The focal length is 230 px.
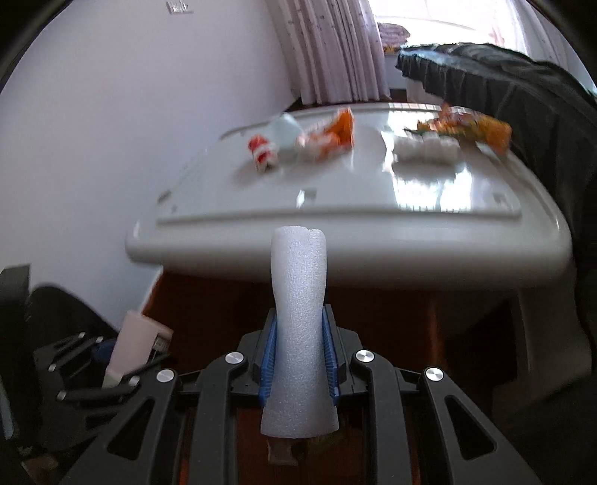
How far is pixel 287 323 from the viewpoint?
0.348ft

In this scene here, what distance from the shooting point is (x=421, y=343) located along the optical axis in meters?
0.18

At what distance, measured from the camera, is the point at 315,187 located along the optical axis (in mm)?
258

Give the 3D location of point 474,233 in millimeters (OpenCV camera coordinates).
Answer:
(153, -22, 160)

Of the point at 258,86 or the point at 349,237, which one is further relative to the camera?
the point at 258,86

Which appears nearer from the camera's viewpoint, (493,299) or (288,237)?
(288,237)

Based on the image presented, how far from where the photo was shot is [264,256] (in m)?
0.20

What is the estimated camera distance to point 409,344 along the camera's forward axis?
21.1cm

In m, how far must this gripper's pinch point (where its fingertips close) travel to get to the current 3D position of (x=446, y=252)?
0.12

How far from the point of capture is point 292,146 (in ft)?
1.07

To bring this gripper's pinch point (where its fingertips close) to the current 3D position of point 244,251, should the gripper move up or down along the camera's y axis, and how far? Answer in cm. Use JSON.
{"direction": "up", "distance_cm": 4.3}

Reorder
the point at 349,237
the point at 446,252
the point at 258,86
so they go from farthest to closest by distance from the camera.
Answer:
the point at 258,86 > the point at 349,237 > the point at 446,252

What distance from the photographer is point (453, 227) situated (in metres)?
0.17

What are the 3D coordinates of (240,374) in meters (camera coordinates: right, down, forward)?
(-0.022, 0.041, 0.073)

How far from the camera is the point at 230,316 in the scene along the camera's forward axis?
1.159 feet

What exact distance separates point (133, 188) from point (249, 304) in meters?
0.56

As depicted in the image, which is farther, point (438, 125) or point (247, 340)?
point (438, 125)

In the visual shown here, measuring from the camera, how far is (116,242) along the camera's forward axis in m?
0.49

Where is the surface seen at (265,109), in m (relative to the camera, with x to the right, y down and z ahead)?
(-0.239, -0.994, 1.285)

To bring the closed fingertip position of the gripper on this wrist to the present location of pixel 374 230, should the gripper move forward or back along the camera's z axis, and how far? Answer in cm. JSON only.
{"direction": "forward", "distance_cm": 6.3}

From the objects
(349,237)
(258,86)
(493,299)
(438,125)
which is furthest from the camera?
(258,86)

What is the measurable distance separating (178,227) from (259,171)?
0.475 feet

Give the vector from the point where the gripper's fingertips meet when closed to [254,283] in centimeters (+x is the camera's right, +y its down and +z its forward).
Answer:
(-5.8, -0.6, 14.5)

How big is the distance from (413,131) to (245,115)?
3.673 ft

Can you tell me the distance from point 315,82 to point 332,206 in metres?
2.03

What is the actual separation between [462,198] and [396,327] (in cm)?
15.9

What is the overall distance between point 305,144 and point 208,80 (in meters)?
0.89
